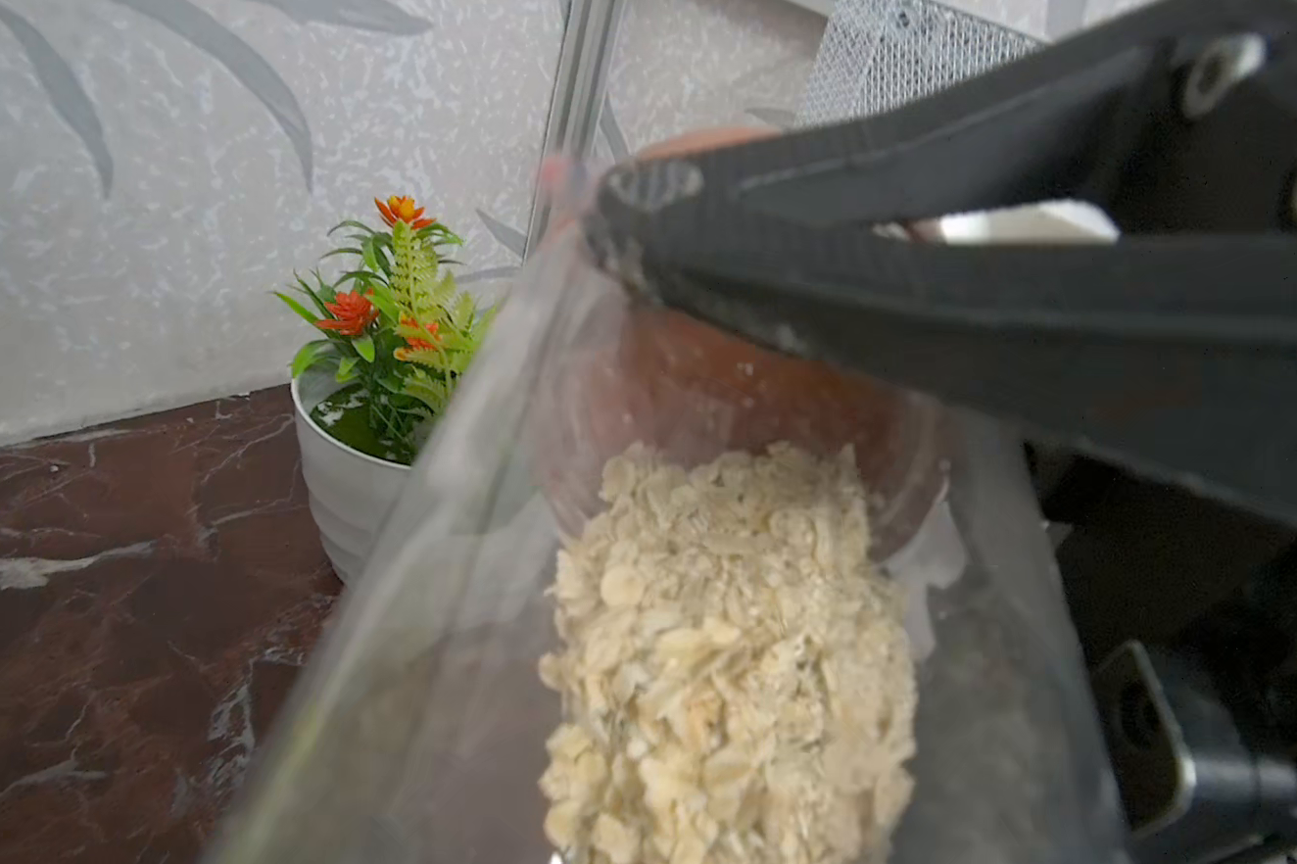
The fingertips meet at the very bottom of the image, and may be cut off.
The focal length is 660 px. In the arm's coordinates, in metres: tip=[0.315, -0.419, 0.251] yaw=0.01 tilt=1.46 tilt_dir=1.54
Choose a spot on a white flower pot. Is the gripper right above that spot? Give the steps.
White flower pot: at (355, 483)
Going straight down, the gripper lands at: (681, 863)
Error right in the image ≈ -0.129 m
Error up in the image ≈ 0.225 m
Image right, in the arm's axes = (cos(yaw), sin(yaw)) = (cos(0.01), sin(0.01)) = (1.000, 0.010)
Image up, in the arm's axes = (-sin(yaw), cos(yaw)) = (-0.010, 1.000)
Move = error right · image right + error up · image up = -0.129 · (1.000, 0.010) + 0.225 · (-0.010, 1.000) = (-0.131, 0.224) m
Target = tip + move = (0.315, -0.419) + (-0.131, 0.224) = (0.184, -0.195) m
Length of the move = √((-0.131)² + 0.224²) = 0.259 m
Lined up (within 0.02 m)? 0.259 ≥ 0.02, so no
